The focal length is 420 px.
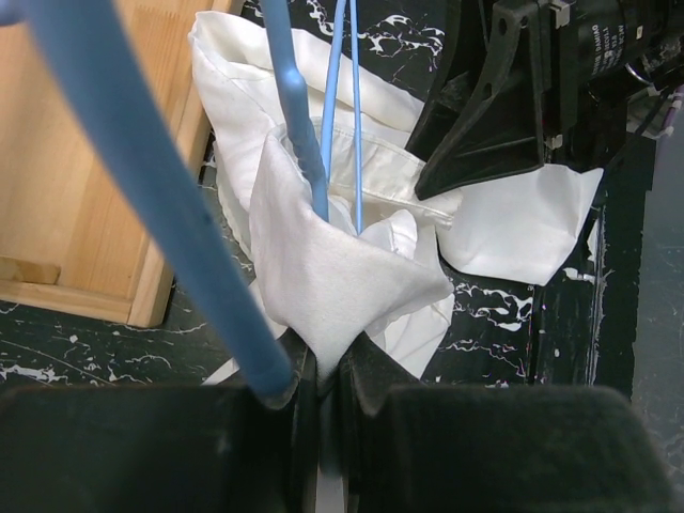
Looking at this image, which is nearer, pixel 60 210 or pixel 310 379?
pixel 310 379

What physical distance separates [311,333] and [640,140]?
1.847 ft

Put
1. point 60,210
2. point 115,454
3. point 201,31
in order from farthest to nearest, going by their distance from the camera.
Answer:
point 60,210 → point 201,31 → point 115,454

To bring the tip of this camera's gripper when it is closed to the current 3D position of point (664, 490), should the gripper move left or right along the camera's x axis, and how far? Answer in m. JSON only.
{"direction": "right", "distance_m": 0.026}

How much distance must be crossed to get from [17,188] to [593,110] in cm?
60.0

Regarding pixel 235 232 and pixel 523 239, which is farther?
pixel 523 239

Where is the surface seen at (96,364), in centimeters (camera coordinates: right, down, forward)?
(-21.4, 9.5, 37.4)

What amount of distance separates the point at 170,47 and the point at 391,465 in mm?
465

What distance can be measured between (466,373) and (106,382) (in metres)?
0.346

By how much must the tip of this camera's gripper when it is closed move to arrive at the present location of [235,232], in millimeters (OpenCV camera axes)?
(-88, -44, 235)

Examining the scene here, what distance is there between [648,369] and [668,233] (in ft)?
0.527

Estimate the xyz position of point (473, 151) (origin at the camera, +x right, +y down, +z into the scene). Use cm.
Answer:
(8.7, -6.8, 26.1)

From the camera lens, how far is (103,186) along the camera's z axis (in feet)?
1.262

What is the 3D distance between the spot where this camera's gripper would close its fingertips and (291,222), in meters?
0.055

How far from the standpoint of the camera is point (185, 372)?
1.265ft

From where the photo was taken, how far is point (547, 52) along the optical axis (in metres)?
0.217

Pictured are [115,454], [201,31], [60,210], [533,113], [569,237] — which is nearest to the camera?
[115,454]

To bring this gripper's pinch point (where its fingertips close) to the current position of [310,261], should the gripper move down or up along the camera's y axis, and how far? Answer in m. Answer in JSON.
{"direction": "up", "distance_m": 0.018}

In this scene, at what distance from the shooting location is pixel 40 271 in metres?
0.339

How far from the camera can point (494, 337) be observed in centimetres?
43.9

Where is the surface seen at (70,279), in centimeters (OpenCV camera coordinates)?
(-23.7, 1.8, 37.2)

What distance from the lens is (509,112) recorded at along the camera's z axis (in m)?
0.245

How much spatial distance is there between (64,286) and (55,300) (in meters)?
0.031

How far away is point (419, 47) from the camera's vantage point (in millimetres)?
456

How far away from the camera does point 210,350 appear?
1.283ft

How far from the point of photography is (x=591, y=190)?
0.420 meters

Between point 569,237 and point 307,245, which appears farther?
point 569,237
